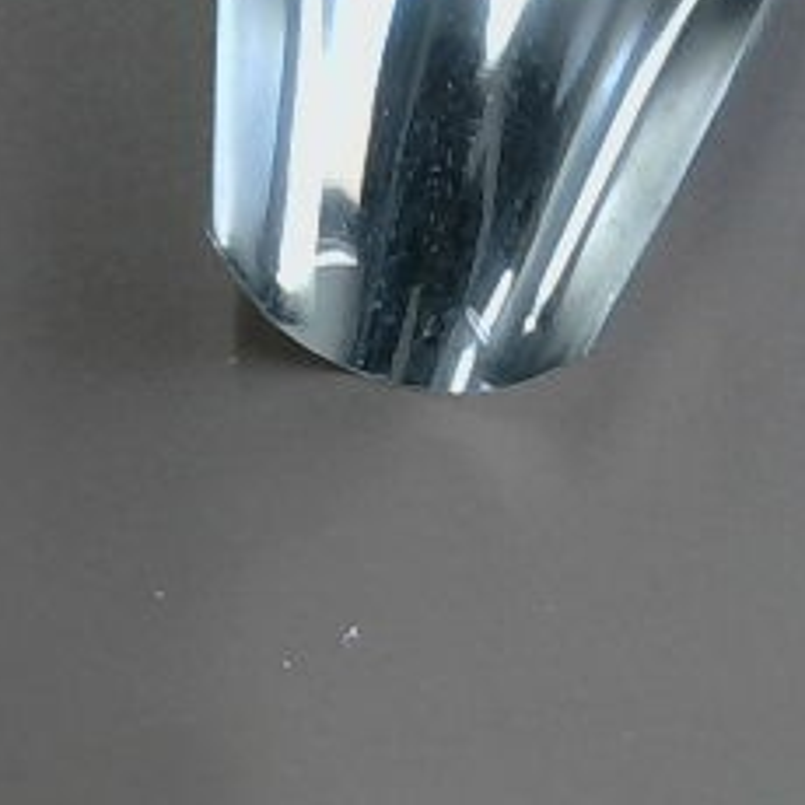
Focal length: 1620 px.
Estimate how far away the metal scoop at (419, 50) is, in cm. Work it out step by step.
True span ~ 8.5 cm
Opposite edges: (218, 45), (739, 60)
Apparent span = sqrt((739 - 218)**2 + (60 - 45)**2) = 521 px
Distance from the camera = focal length * true span / apparent span = 1620 * 8.5 / 521 = 26.4 cm
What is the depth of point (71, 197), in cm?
29.5
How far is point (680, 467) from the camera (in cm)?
29.4
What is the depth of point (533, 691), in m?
0.295
